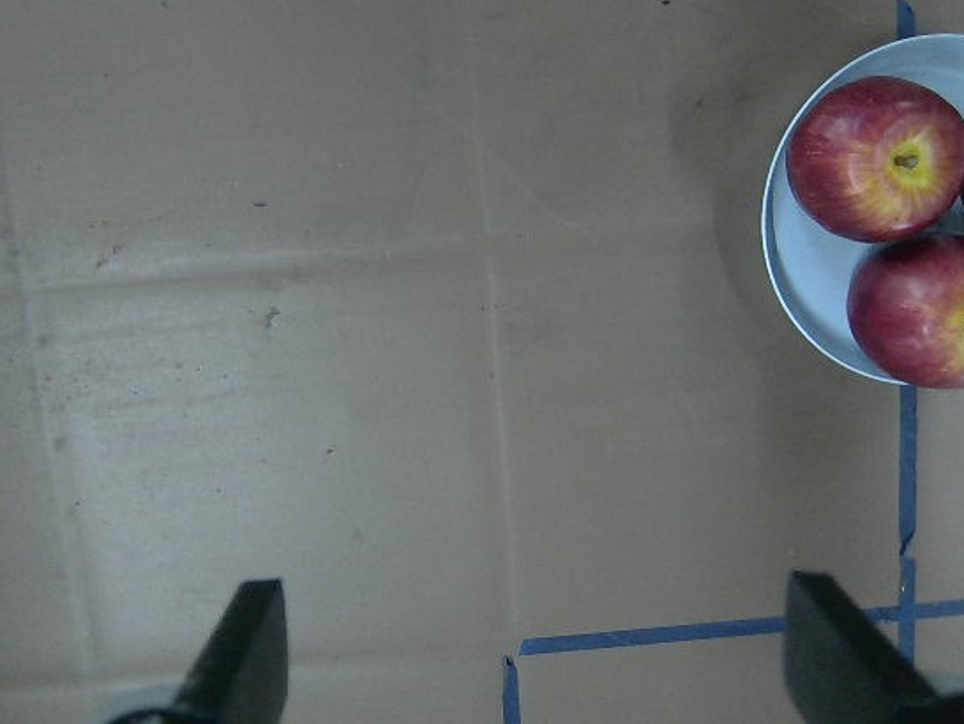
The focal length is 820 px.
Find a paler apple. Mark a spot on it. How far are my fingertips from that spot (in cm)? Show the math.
Where the fingertips would meet: at (530, 598), depth ≈ 16.0 cm
Paler apple: at (880, 150), depth ≈ 36.9 cm
Forward = object depth - fingertip depth = 36.9 - 16.0 = 20.9 cm
Right of the fingertips ≈ 17.3 cm
Down from the fingertips ≈ -12.6 cm
Total distance = √(forward² + right² + down²) = √(20.9² + 17.3² + (-12.6)²) = 29.9 cm
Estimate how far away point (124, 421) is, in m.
0.453
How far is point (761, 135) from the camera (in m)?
0.437
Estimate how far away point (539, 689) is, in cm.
48.1
